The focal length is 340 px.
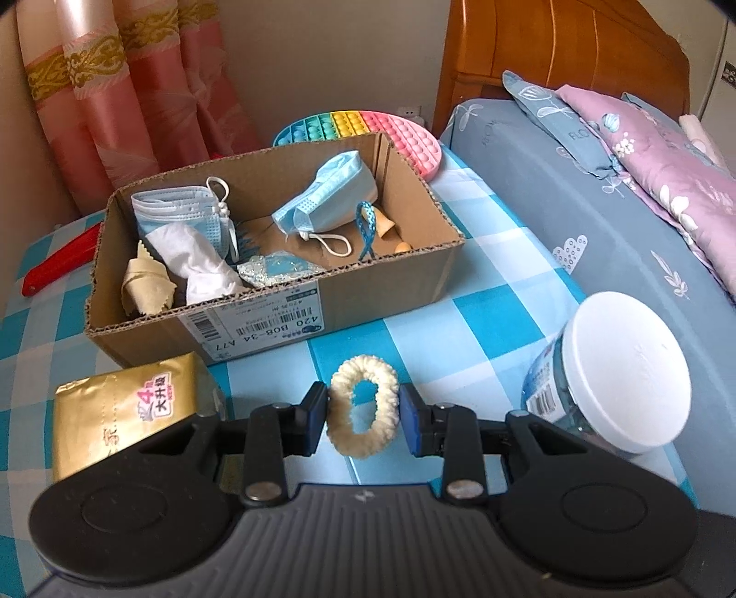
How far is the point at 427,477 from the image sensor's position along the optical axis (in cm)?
17.4

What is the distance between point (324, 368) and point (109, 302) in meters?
0.145

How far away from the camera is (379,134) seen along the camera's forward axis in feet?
0.836

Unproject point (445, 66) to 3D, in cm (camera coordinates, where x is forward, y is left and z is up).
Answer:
(81.7, -24.2, 73.1)

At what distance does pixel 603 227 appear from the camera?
523 millimetres

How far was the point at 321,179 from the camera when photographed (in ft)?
0.803

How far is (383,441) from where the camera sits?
0.462 feet

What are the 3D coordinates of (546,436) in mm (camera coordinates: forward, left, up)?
(80, -50, -35)

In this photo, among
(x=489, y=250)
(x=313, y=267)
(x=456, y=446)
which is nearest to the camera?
(x=456, y=446)

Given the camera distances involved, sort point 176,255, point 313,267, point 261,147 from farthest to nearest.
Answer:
point 261,147
point 313,267
point 176,255

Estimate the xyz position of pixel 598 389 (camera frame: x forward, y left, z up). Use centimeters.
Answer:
(13.4, -11.3, -3.8)

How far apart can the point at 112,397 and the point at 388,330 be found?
174 mm

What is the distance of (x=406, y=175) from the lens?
0.786 ft

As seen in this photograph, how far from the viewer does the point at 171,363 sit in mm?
144

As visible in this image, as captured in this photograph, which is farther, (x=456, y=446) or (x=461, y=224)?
(x=461, y=224)

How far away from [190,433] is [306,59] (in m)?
1.043

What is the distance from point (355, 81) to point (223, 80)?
413 millimetres

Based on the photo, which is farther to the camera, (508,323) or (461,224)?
(461,224)

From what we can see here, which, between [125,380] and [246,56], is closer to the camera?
[125,380]

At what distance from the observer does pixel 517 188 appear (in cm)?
72.2

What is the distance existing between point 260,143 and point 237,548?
1.104 meters

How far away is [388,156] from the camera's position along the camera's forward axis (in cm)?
25.8

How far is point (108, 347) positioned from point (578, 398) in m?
0.247
